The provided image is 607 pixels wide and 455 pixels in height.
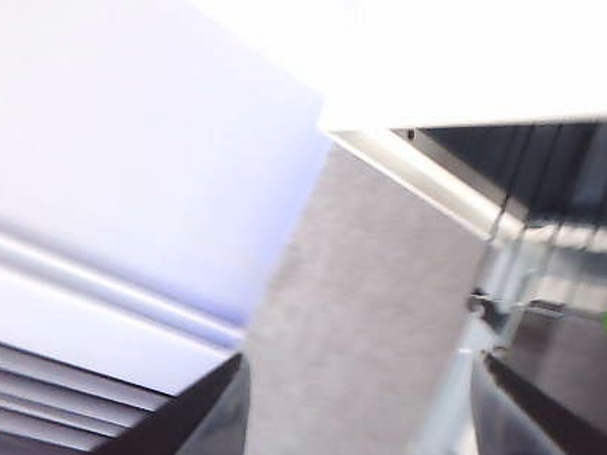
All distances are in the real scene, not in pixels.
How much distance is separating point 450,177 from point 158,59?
3.092ft

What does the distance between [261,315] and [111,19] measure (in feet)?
2.273

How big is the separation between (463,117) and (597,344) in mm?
207

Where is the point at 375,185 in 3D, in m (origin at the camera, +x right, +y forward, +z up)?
(0.070, 0.631, 0.040)

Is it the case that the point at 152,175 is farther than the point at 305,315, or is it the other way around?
the point at 152,175

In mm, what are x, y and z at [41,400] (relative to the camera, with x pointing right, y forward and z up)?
(-460, 1211, -306)

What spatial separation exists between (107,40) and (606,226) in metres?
0.995

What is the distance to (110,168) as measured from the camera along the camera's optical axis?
3.948ft

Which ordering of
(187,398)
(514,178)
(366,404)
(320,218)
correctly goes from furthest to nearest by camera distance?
1. (320,218)
2. (366,404)
3. (514,178)
4. (187,398)

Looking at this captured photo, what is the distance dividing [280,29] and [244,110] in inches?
8.12

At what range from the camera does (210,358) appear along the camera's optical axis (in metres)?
1.373

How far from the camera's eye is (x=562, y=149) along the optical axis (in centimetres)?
40.2

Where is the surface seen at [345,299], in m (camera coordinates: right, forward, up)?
(0.038, 0.593, -0.066)

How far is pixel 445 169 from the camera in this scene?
1.181 feet

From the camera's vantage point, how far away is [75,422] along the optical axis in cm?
125.0

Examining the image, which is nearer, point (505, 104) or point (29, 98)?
point (505, 104)

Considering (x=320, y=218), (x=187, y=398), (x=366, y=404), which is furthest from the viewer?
(x=320, y=218)

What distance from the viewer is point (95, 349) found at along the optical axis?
125.2cm

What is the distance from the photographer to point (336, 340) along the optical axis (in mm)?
578

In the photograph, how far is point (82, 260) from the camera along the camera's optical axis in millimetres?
1210

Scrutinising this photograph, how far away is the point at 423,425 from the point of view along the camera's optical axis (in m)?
0.462

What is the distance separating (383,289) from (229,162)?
805mm
